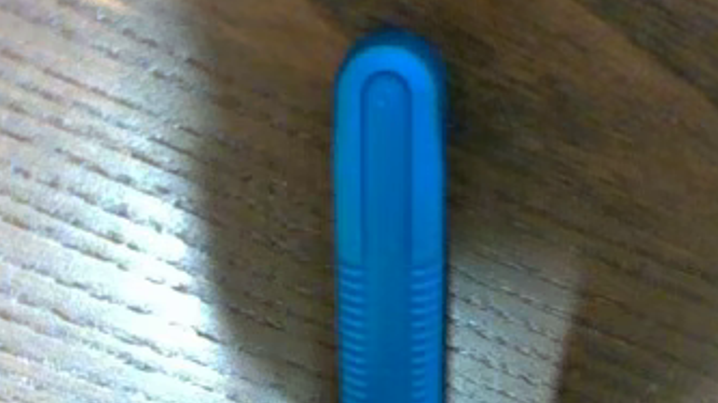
From the viewpoint of this photo, the spot at column 164, row 132 is 76 mm away.
The scene depth at the spot at column 158, row 276 is 84 mm.
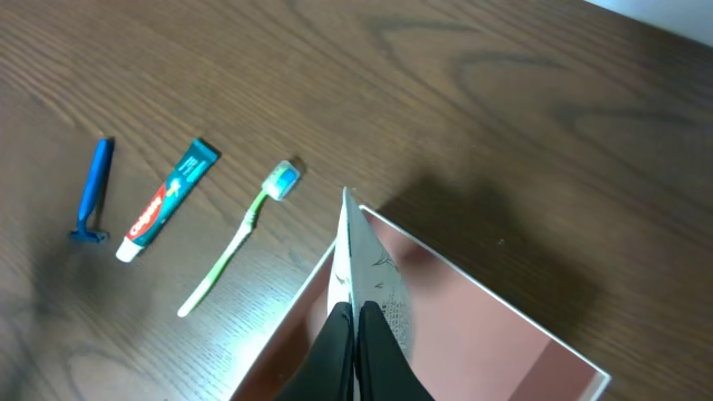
From the viewpoint of this photo, the spot at column 260, row 246 is 362 mm away.
The scene depth at the spot at column 594, row 37 is 325 mm.
